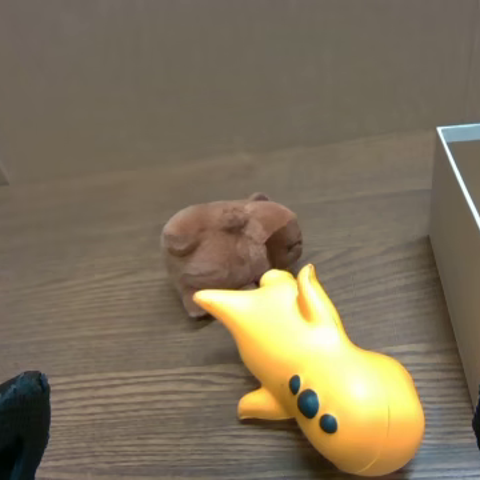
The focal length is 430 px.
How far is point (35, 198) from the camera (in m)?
0.603
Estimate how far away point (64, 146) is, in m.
0.621
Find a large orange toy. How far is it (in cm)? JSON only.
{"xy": [338, 387], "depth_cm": 20.4}
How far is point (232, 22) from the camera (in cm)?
51.9
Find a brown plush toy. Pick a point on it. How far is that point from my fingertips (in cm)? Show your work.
Where the fingertips would meet: at (262, 395), depth ≈ 9.5 cm
Brown plush toy: at (231, 239), depth ≈ 32.7 cm
Ahead = object depth - fingertip depth = 32.7 - 9.5 = 23.2 cm
Right of the fingertips ≈ -2.6 cm
Down from the fingertips ≈ -3.5 cm
Straight-line distance = √(ahead² + right² + down²) = √(23.2² + (-2.6)² + (-3.5)²) = 23.6 cm
